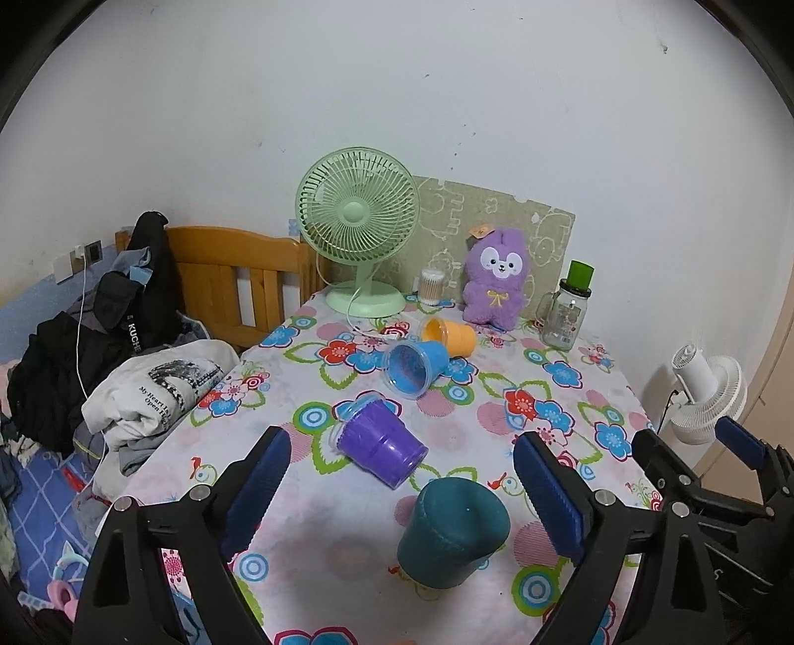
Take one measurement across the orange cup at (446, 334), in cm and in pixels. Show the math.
Real span: about 9.3 cm
Edge pixels: (425, 324), (474, 349)
Span in the image = sqrt((474 - 425)^2 + (349 - 324)^2) = 55 px
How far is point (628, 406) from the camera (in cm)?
44.7
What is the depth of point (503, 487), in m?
0.30
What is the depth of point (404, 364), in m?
0.44
